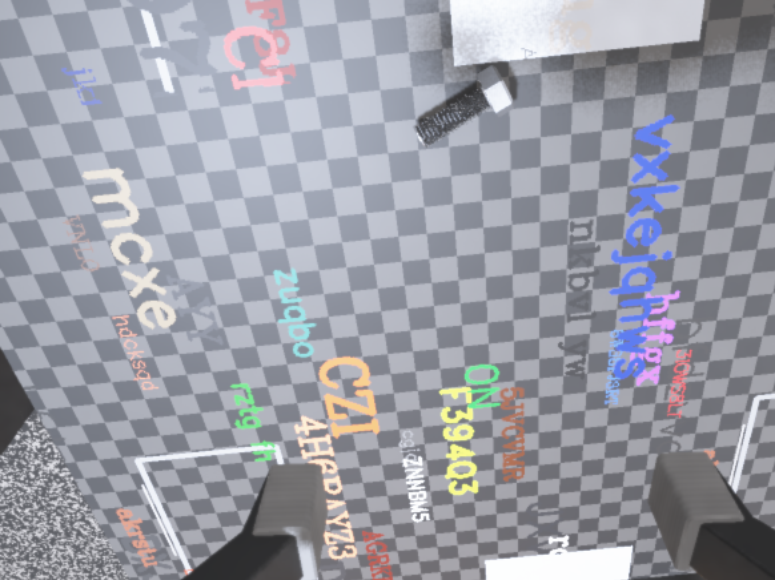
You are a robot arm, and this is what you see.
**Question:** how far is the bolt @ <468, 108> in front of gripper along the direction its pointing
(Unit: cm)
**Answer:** Still 19.2 cm.

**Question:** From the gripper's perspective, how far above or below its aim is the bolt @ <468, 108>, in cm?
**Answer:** Go 3.3 cm up.

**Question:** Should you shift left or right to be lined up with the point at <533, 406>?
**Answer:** My answer: right.

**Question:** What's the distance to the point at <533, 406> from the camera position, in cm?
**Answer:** 39.3 cm.

